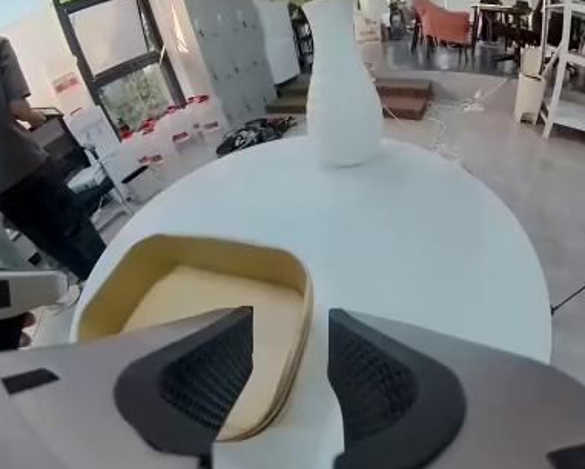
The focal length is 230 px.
<question>What distance is pixel x=485, y=296 from the camera at?</question>
<answer>around 0.14 m</answer>
<question>Give me the depth of pixel x=467, y=142.</question>
<answer>around 1.29 m</answer>
<question>What depth does the camera see pixel x=201, y=2 at?</question>
<answer>around 1.38 m</answer>
